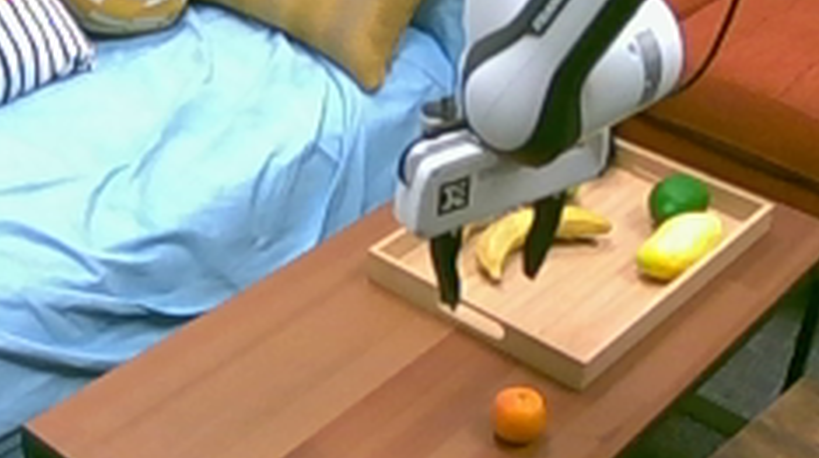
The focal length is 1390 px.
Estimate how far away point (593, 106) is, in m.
0.966
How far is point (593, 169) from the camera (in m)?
1.205
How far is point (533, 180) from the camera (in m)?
1.174
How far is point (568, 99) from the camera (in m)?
0.937
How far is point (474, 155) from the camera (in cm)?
112.3
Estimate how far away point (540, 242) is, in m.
1.235
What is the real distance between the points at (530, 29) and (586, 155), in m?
0.286
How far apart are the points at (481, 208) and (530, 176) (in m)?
0.051
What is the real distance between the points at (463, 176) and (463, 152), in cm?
2.4
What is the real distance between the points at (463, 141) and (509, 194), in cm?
7.1
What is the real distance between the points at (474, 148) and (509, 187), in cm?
6.1
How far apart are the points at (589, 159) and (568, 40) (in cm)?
30.0
